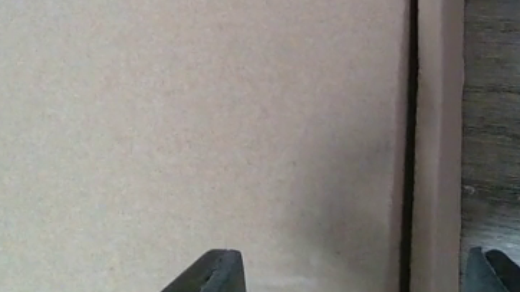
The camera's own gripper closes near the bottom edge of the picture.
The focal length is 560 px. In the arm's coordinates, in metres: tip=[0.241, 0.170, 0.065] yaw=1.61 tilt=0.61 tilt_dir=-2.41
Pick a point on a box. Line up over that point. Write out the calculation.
Box: at (144, 76)
Going straight down, the gripper lands at: (385, 259)
Offset right in the image ≈ -0.066 m
Offset up in the image ≈ 0.037 m
Image right, in the arm's axes = (cos(yaw), sin(yaw)) = (cos(1.61), sin(1.61)) = (-0.039, 0.999)
Image up, in the arm's axes = (-sin(yaw), cos(yaw)) = (-0.999, -0.039)
Move = offset right * image right + offset up * image up = -0.066 * (-0.039, 0.999) + 0.037 * (-0.999, -0.039) = (-0.034, -0.067) m
Target = tip + move = (0.241, 0.170) + (-0.034, -0.067) = (0.207, 0.103) m
Length of the move = sqrt((-0.034)^2 + (-0.067)^2) = 0.075 m
Lined up before moving (within 0.02 m)? 0.075 >= 0.02, so no
